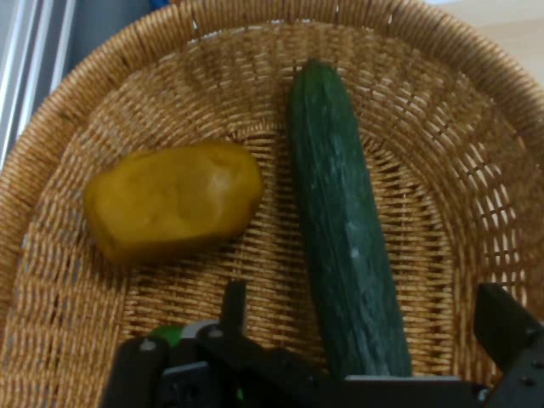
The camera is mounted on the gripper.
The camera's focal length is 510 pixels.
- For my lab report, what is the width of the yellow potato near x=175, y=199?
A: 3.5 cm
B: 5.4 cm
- B
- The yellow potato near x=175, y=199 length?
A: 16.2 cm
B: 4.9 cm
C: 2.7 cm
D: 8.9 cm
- D
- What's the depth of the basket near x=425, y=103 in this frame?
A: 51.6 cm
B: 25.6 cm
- B
